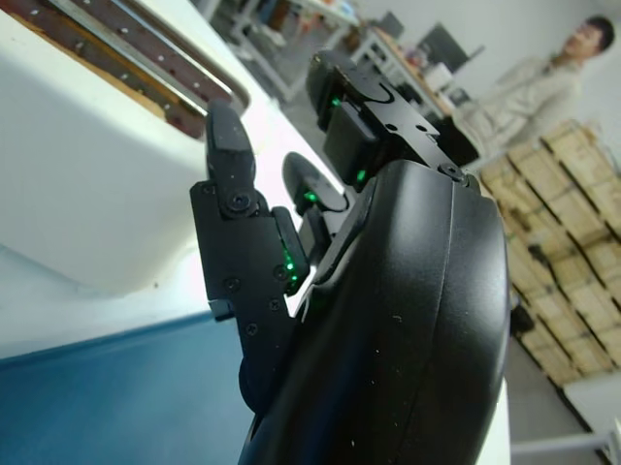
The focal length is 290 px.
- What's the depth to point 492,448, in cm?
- Point 492,448 lies at roughly 44.7 centimeters from the camera.
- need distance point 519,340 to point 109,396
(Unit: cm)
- As the crow flies, point 519,340 to point 109,396 is 381.8 centimeters.
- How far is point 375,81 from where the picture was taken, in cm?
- The camera's distance to point 375,81 comes out to 10.8 centimeters.
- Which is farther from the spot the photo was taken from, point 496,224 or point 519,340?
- Between point 519,340 and point 496,224, the one that lies farther from the camera is point 519,340.
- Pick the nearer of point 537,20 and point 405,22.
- Of the two, point 537,20 and point 405,22, the one nearest the camera is point 537,20.
